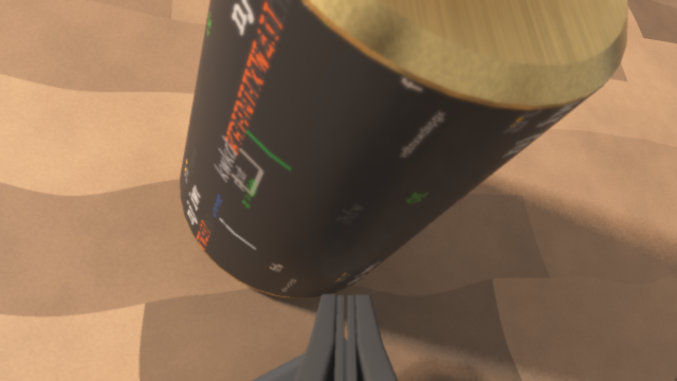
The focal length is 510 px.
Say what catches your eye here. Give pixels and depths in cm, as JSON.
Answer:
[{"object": "can", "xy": [370, 122], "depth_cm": 7.8}]

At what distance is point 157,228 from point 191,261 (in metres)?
0.01

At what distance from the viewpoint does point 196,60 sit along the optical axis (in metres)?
0.19

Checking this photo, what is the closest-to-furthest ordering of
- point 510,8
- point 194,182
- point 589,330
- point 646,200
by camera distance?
1. point 510,8
2. point 194,182
3. point 589,330
4. point 646,200

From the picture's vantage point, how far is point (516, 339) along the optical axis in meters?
0.18

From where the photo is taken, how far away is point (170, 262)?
0.15m

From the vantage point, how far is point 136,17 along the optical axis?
0.613 feet

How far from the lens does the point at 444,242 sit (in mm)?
189

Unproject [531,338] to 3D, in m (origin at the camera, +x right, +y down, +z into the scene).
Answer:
(0.069, 0.053, 0.183)

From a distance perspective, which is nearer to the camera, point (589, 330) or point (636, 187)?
point (589, 330)

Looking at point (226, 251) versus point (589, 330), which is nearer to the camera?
point (226, 251)

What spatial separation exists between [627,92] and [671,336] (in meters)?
0.13

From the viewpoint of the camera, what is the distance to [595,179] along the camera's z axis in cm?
23.4

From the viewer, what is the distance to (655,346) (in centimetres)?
20.1

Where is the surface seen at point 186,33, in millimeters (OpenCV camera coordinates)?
(-57, -59, 191)

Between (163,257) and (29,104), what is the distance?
65mm

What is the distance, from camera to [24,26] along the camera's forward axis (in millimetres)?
170

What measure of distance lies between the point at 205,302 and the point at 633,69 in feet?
0.88
